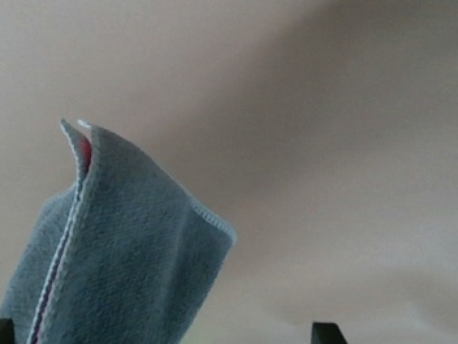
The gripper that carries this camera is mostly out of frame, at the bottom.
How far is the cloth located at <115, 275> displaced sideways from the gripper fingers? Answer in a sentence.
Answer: The TCP must translate sideways to align with the cloth located at <115, 275>, by 1.8 cm to the left.
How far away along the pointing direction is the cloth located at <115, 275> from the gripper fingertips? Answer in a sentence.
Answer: The forward offset of the cloth located at <115, 275> from the gripper's fingertips along the gripper's pointing direction is 0.7 cm.
